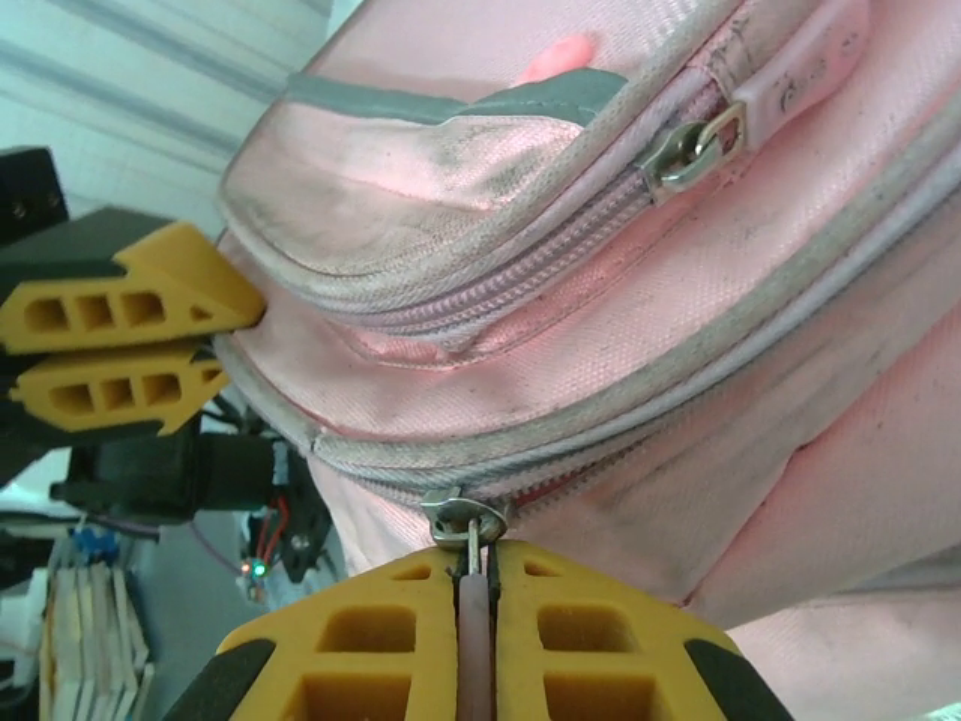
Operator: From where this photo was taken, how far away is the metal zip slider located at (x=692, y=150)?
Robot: The depth is 85 mm.
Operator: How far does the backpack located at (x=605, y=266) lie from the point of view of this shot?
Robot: Its depth is about 94 mm.
